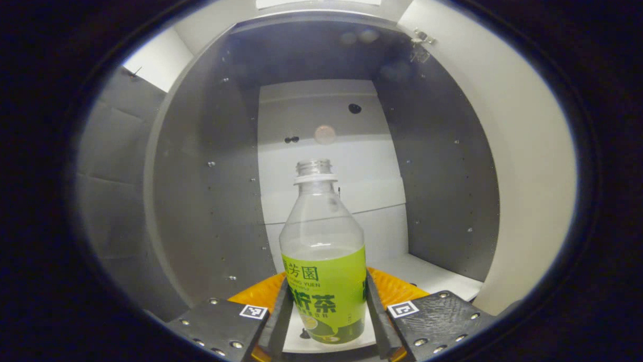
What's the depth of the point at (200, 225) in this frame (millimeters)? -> Roughly 138 millimeters.
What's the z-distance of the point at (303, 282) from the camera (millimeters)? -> Roughly 92 millimeters from the viewpoint.
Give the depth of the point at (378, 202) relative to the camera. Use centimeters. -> Looks like 39.4 centimeters.
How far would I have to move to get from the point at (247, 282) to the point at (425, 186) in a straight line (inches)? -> I'd say 15.8 inches.
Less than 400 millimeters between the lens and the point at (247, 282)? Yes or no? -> yes
